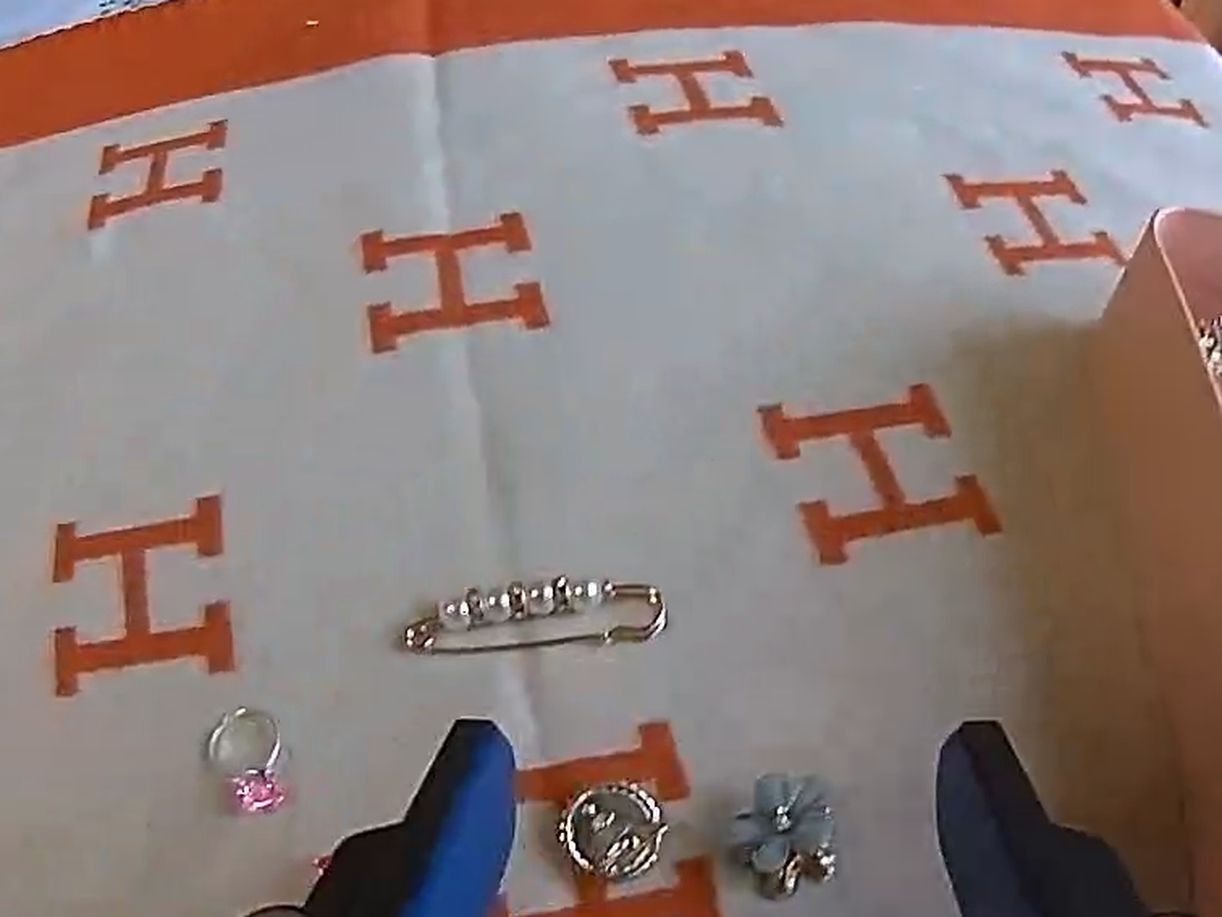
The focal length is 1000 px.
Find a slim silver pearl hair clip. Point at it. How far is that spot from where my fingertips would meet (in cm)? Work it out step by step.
Where the fingertips would meet: at (711, 755), depth ≈ 13.1 cm
Slim silver pearl hair clip: at (480, 623), depth ≈ 19.9 cm
Forward = object depth - fingertip depth = 19.9 - 13.1 = 6.8 cm
Right of the fingertips ≈ -4.7 cm
Down from the fingertips ≈ -0.9 cm
Straight-line distance = sqrt(forward^2 + right^2 + down^2) = sqrt(6.8^2 + (-4.7)^2 + (-0.9)^2) = 8.3 cm
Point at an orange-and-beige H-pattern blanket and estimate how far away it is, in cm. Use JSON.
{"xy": [76, 397], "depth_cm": 21.8}
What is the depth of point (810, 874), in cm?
17.9
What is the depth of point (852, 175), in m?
0.285
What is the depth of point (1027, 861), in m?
0.087
